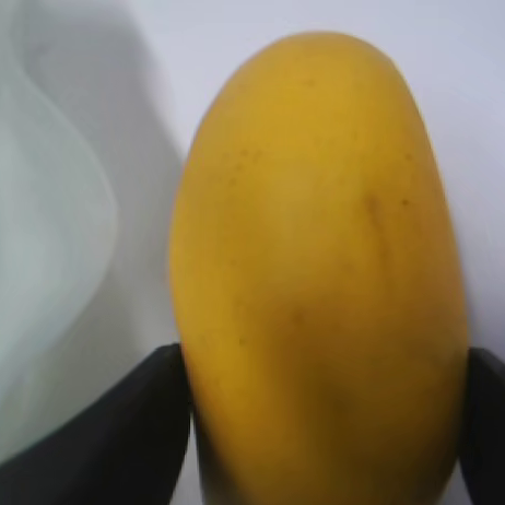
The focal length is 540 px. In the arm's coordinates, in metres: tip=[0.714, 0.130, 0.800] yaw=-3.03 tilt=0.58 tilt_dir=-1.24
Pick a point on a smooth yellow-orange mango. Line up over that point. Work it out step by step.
Smooth yellow-orange mango: pixel (318, 285)
Going straight down, the gripper lands at: (319, 384)
Offset right in the picture: about 0.004 m
Offset up in the picture: about 0.018 m
Picture right, in the arm's axes = (cos(yaw), sin(yaw)) = (cos(-3.03), sin(-3.03)) = (-0.994, -0.111)
Picture up, in the arm's axes = (-sin(yaw), cos(yaw)) = (0.111, -0.994)
Move = offset right * picture right + offset up * picture up = 0.004 * (-0.994, -0.111) + 0.018 * (0.111, -0.994) = (-0.002, -0.018) m
New position = tip + move = (0.714, 0.130) + (-0.002, -0.018) = (0.712, 0.112) m
Distance to move = sqrt((-0.002)^2 + (-0.018)^2) = 0.018 m
Already lined up (within 0.02 m)? 0.018 < 0.02, so yes
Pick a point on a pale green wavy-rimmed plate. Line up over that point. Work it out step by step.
Pale green wavy-rimmed plate: pixel (25, 241)
Going straight down, the gripper lands at: (319, 384)
Offset right in the picture: about -0.095 m
Offset up in the picture: about 0.040 m
Picture right, in the arm's axes = (cos(yaw), sin(yaw)) = (cos(-3.03), sin(-3.03)) = (-0.994, -0.111)
Picture up, in the arm's axes = (-sin(yaw), cos(yaw)) = (0.111, -0.994)
Move = offset right * picture right + offset up * picture up = -0.095 * (-0.994, -0.111) + 0.040 * (0.111, -0.994) = (0.099, -0.029) m
New position = tip + move = (0.714, 0.130) + (0.099, -0.029) = (0.813, 0.101) m
Distance to move = sqrt(0.099^2 + (-0.029)^2) = 0.103 m
Already lined up (within 0.02 m)? 0.103 >= 0.02, so no
